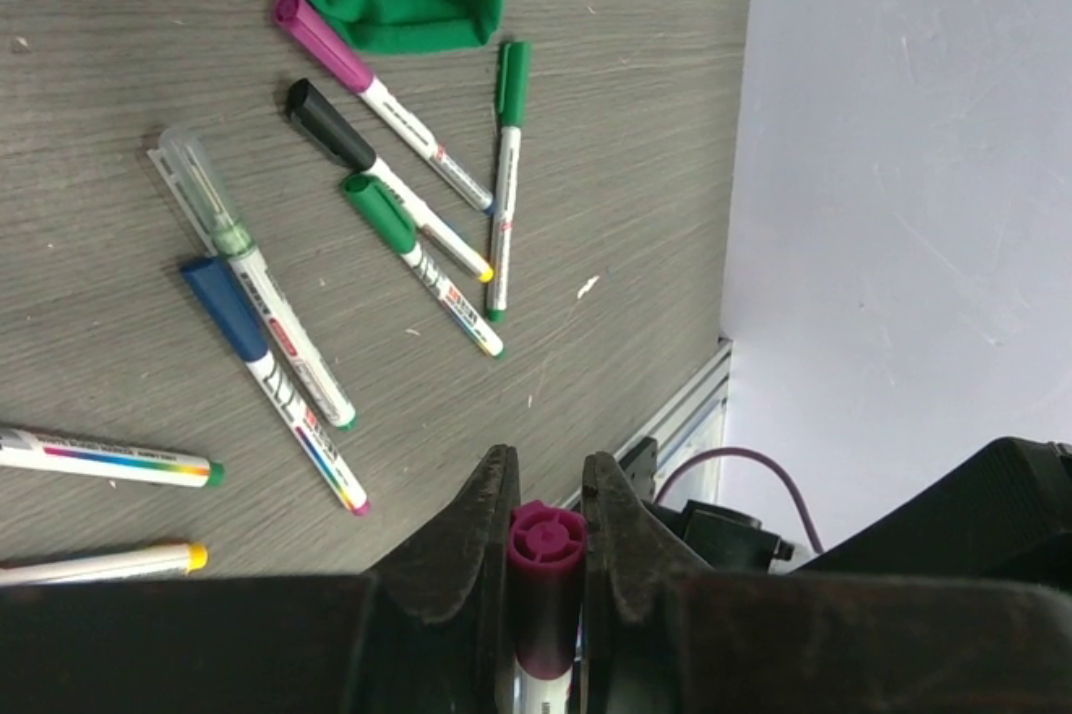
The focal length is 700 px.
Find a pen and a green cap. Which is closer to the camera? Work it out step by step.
Pen: pixel (210, 279), depth ≈ 22.9 cm
Green cap: pixel (514, 52), depth ≈ 34.1 cm
Depths: 22.9 < 34.1
Closer to the camera: pen
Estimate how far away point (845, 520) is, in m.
0.801
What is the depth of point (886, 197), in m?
0.638
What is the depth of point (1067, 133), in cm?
54.9
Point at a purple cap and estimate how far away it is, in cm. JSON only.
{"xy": [544, 588], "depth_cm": 10.3}
